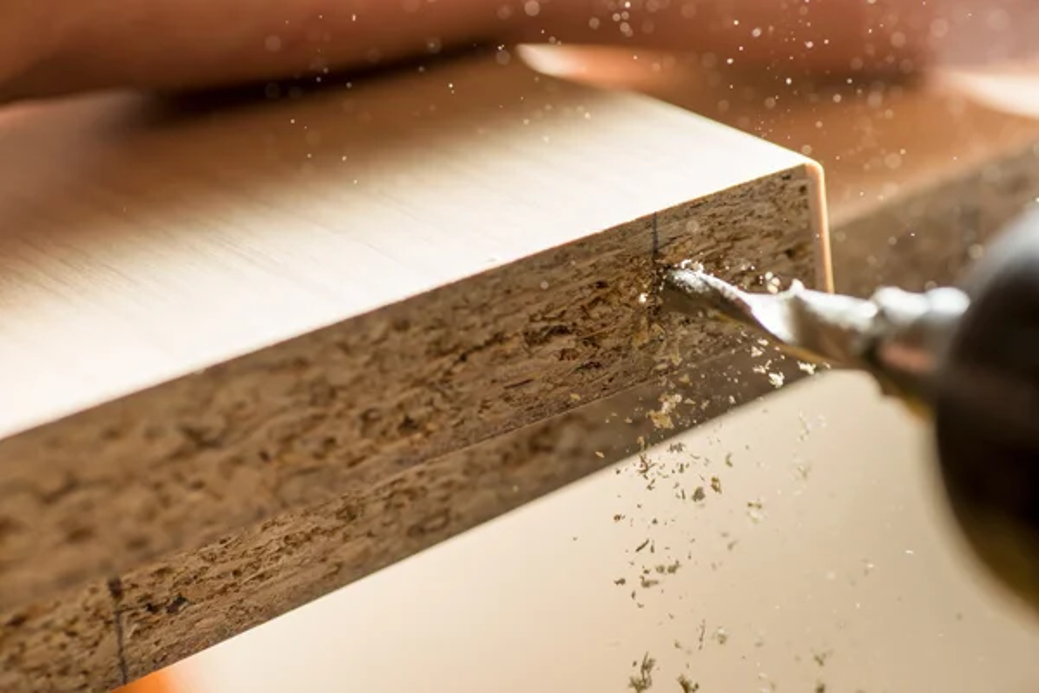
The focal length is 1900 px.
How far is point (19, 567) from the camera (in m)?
0.203
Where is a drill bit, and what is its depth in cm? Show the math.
Position in the image: (835, 326)
Edge pixels: (662, 291), (942, 347)
Apparent size = sqrt((942 - 662)**2 + (347 - 291)**2) = 286 px
Real size ~ 3.0 cm
Distance from the camera = focal length * real size / apparent size = 1900 * 3.0 / 286 = 19.9 cm
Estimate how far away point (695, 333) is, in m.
0.249
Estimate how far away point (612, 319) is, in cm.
24.0
